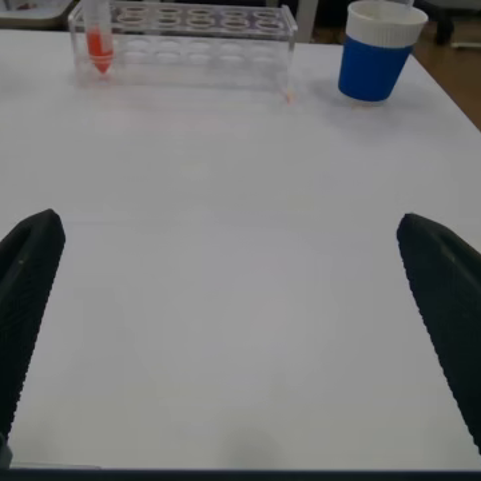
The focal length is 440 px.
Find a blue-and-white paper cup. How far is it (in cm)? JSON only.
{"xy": [384, 24], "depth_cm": 42.2}
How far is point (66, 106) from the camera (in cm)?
46.4
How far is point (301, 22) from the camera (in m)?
1.683
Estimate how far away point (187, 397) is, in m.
0.236
